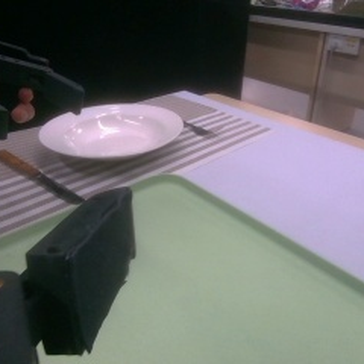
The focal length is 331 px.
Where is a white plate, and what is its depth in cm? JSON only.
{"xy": [109, 129], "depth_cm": 55.5}
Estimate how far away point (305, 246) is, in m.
0.355
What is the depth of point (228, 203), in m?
0.394
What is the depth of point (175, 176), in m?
0.440
